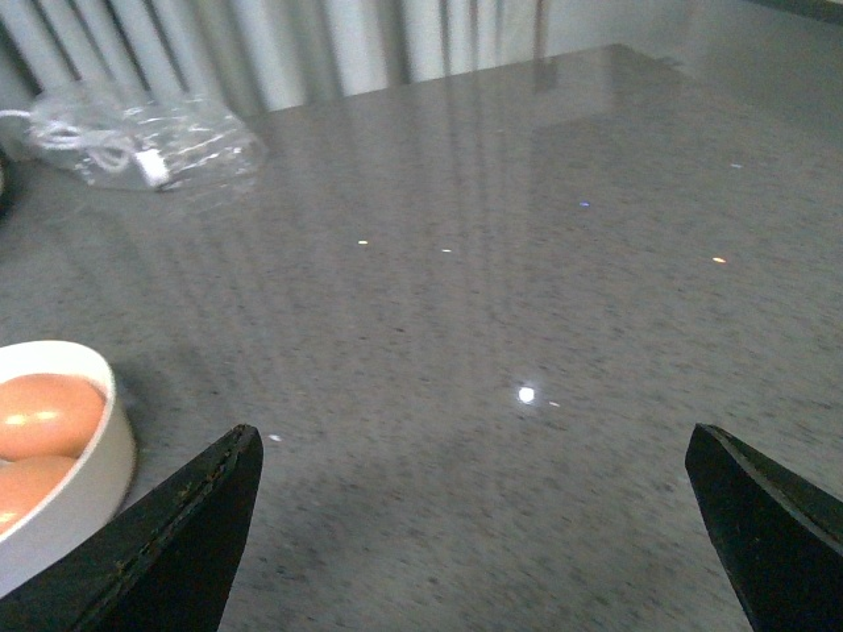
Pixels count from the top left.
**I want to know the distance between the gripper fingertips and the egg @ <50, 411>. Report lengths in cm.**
21.9

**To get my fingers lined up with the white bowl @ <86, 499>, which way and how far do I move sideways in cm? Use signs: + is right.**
-13.8

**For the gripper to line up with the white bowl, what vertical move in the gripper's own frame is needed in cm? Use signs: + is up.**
-9.0

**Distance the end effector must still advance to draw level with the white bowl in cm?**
6.3

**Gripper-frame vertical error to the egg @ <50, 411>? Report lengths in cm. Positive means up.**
-8.1

